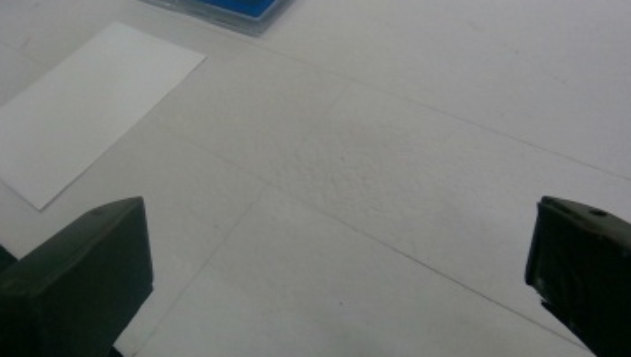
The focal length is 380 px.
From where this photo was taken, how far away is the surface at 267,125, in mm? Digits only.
235

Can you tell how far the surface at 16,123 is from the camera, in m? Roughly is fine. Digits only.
0.26

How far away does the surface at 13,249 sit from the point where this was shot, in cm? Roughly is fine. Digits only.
20

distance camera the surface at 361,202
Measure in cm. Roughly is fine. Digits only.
20

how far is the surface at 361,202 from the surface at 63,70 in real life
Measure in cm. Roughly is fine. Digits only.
25

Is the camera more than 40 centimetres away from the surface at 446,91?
No.

